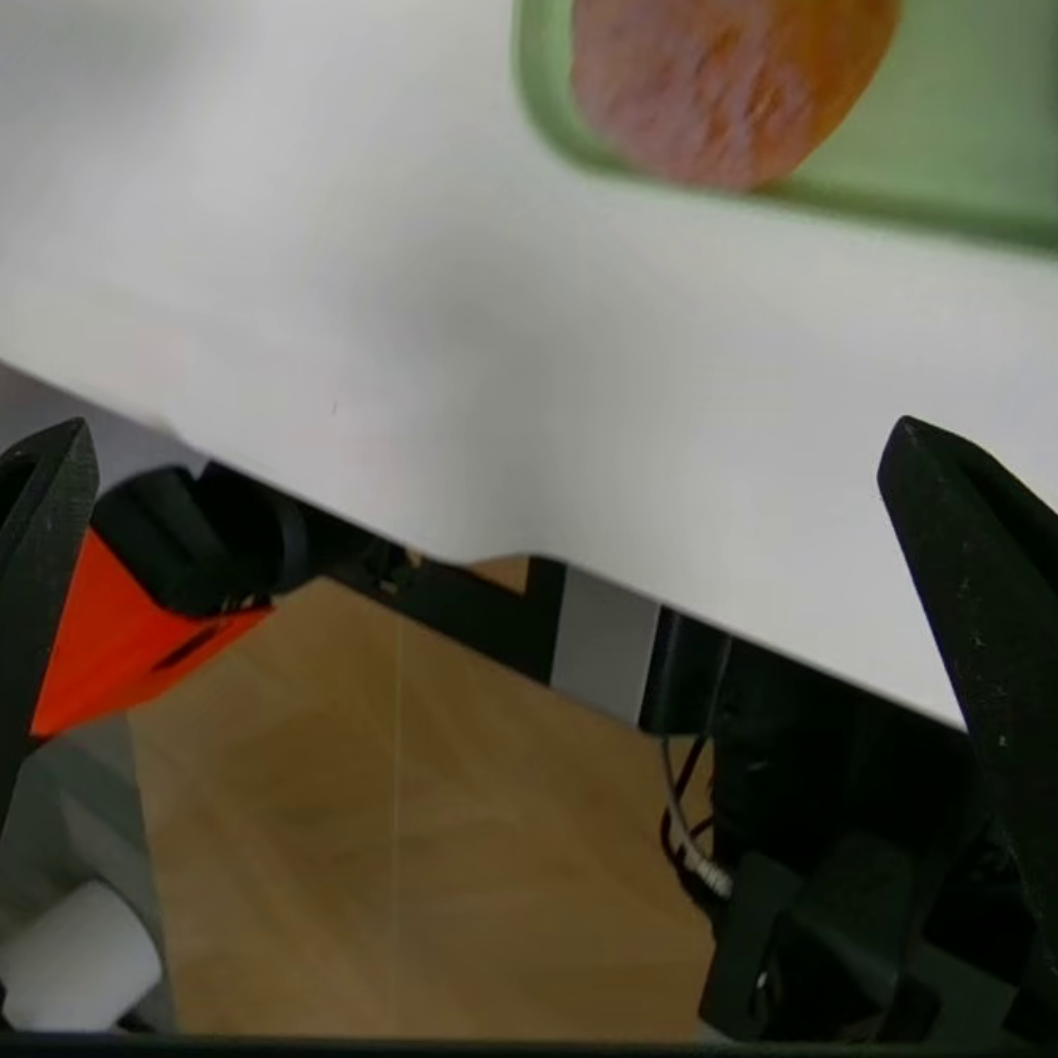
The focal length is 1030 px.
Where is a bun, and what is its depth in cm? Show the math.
Pixel: (733, 41)
Opposite edges: (570, 56), (883, 56)
Apparent size = 883 - 570 = 313 px
Actual size ≈ 7.1 cm
Depth = focal length · actual size / apparent size = 1030 · 7.1 / 313 = 23.4 cm
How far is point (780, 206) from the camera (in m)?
0.284
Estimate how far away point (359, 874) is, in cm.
187.1
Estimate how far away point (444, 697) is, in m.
1.577
